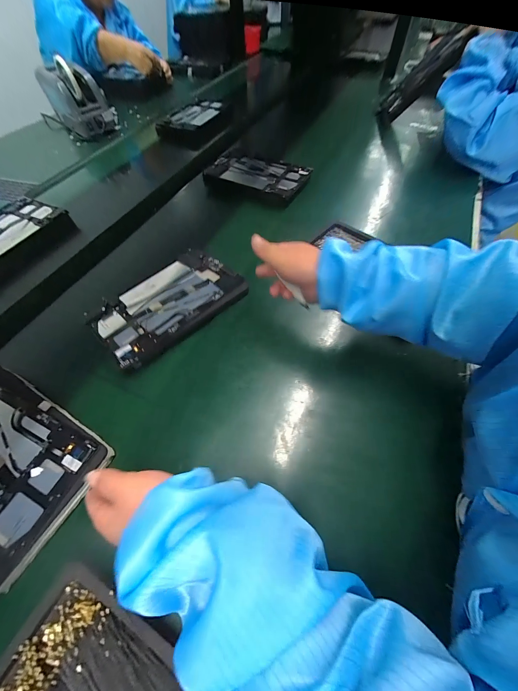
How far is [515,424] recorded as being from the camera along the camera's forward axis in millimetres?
201

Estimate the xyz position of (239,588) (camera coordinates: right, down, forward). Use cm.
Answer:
(-1.2, 15.3, 15.7)

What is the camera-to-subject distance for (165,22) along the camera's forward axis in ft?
4.529

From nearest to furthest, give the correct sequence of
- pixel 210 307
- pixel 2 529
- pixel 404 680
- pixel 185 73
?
pixel 404 680, pixel 2 529, pixel 210 307, pixel 185 73

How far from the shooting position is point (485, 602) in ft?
0.497

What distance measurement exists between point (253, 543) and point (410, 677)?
0.333 ft

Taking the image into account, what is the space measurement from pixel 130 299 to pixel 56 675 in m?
0.424

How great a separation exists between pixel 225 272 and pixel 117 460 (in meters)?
0.328

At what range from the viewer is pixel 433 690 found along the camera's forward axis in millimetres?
127

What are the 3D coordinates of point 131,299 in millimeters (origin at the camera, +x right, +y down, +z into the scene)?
(-220, -79, 434)

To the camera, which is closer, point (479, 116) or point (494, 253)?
point (494, 253)

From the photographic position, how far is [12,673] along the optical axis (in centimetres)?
21.3

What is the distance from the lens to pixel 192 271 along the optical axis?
45.9 cm

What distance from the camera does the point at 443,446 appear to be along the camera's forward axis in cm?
30.1

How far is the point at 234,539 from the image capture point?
17.5cm

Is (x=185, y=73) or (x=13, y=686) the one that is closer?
(x=13, y=686)

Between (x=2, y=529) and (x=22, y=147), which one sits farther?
(x=22, y=147)

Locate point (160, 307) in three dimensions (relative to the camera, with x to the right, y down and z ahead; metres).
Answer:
(-0.164, -0.063, 0.417)

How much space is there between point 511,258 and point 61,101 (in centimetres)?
116.5

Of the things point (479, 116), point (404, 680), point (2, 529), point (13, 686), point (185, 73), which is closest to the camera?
point (404, 680)

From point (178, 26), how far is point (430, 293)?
1982mm

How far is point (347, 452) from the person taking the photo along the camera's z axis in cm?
32.2

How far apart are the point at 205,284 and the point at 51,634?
1.429 feet
